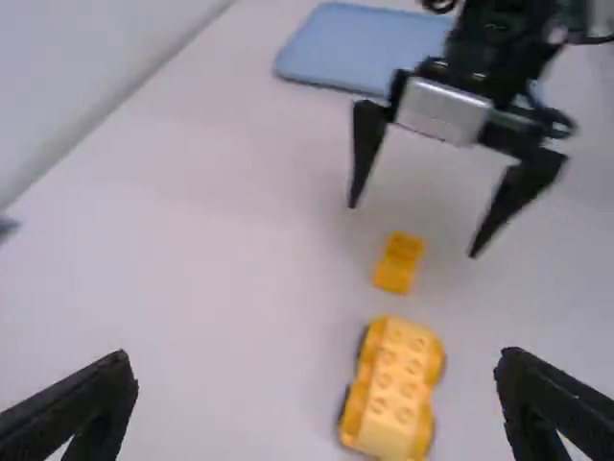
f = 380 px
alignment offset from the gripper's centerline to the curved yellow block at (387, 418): 4 cm to the right, then 13 cm down
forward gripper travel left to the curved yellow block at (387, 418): 8 cm
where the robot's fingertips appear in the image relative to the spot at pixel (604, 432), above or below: above
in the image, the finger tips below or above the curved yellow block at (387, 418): above
